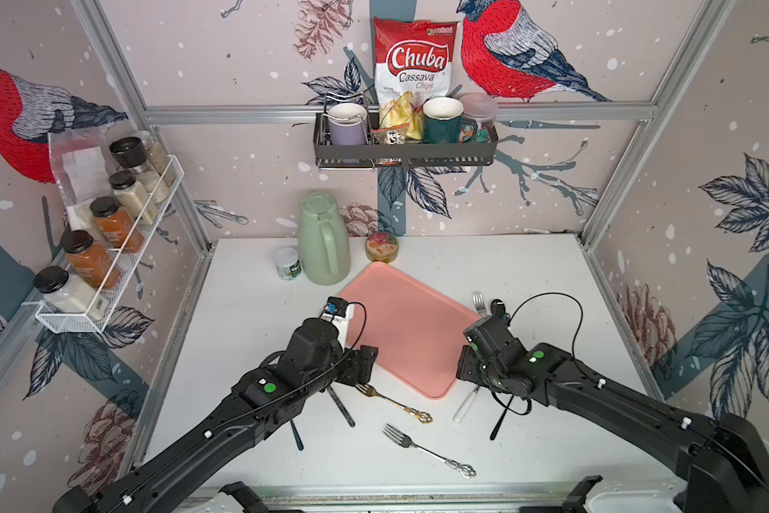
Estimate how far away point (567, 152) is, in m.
1.090
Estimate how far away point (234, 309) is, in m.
1.088
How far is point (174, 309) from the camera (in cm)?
113.0
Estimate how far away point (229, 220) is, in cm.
122.0
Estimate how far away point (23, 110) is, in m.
0.653
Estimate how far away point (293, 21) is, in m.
0.834
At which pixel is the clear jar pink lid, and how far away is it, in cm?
(480, 111), 85.8 cm
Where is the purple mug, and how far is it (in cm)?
(346, 121), 80.2 cm
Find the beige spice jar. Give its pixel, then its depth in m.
(129, 193), 0.770 m
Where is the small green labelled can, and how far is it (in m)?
(288, 265), 1.107 m
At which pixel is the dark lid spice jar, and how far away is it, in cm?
(129, 152), 79.7 cm
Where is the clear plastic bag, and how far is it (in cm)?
(81, 157), 70.8 cm
